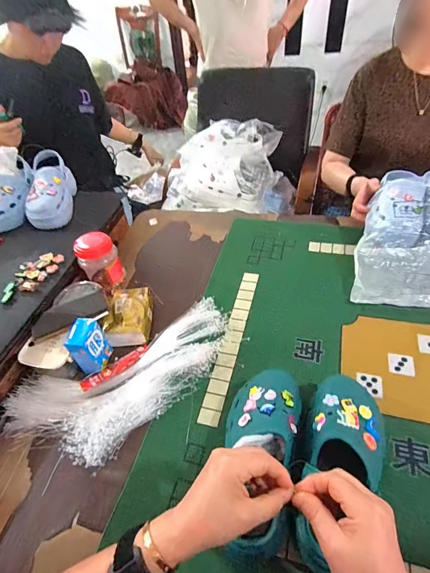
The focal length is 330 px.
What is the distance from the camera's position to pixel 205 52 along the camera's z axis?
1.51 m

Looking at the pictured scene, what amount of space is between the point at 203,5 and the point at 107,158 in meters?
0.79

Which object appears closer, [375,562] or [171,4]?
[375,562]

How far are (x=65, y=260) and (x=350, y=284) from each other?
679 millimetres

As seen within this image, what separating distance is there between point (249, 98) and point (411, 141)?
68.1cm

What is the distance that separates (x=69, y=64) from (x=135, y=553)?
1.28 m

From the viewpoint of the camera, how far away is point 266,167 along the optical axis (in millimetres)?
1274

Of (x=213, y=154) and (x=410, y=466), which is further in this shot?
(x=213, y=154)

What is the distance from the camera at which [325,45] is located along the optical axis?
205.9 centimetres

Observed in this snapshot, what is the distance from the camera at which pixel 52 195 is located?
33.54 inches

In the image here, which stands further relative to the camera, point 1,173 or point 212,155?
point 212,155

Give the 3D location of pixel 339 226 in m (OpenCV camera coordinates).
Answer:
(0.354, -0.170, 0.940)

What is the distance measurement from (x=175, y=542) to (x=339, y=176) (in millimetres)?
1103

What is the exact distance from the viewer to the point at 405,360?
63.0 cm

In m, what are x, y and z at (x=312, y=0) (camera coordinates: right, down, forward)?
(0.557, -1.627, 1.919)

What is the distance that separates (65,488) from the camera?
52.9 centimetres

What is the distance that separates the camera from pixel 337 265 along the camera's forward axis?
817 mm

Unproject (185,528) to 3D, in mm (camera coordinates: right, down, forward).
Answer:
(-28, 227, 300)

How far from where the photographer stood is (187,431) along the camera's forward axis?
0.58 meters

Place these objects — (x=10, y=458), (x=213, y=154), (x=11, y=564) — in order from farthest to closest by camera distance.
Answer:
(x=213, y=154)
(x=10, y=458)
(x=11, y=564)

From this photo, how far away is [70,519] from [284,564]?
12.91 inches

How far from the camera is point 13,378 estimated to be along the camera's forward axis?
655 millimetres

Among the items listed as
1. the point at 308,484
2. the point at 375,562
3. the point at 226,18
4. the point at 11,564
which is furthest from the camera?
the point at 226,18
